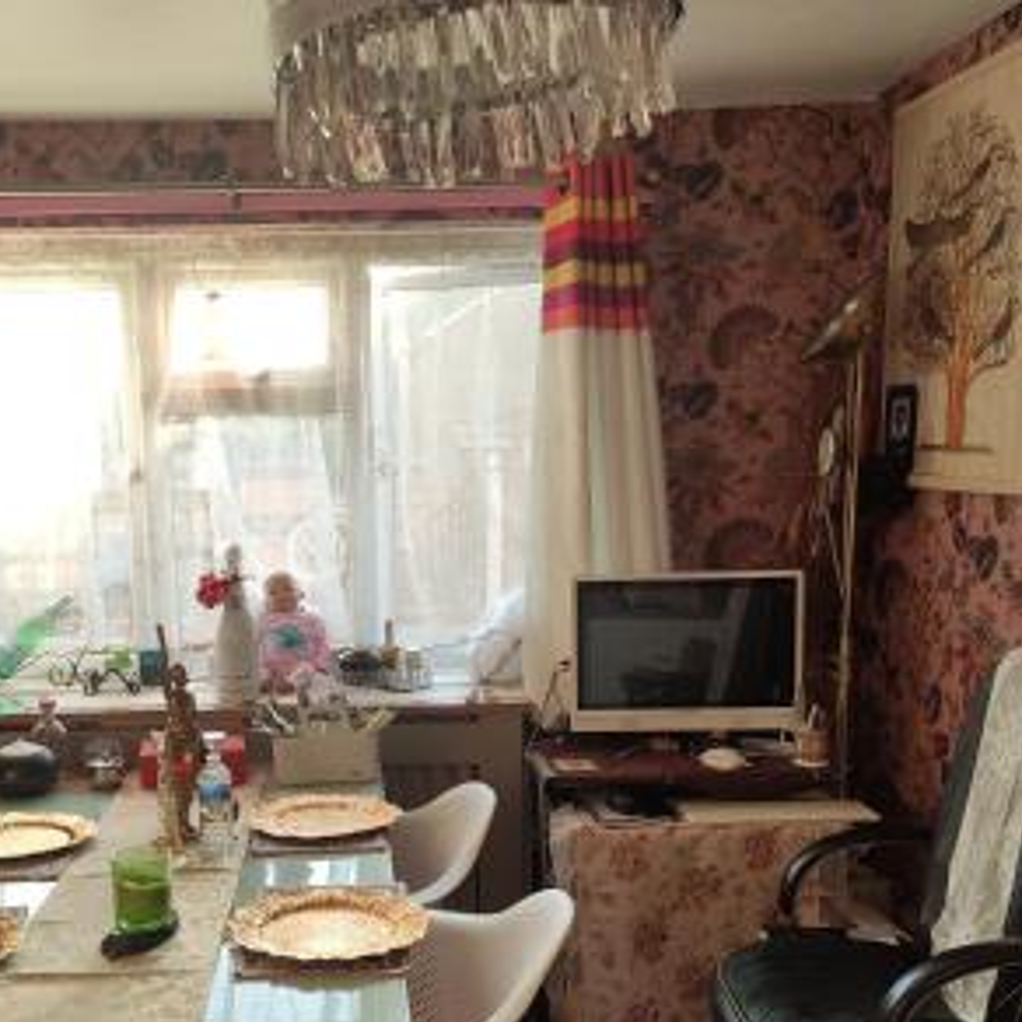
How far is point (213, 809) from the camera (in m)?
2.44
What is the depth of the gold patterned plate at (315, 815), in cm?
252.2
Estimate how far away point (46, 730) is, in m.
2.96
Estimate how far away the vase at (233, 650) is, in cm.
308.2
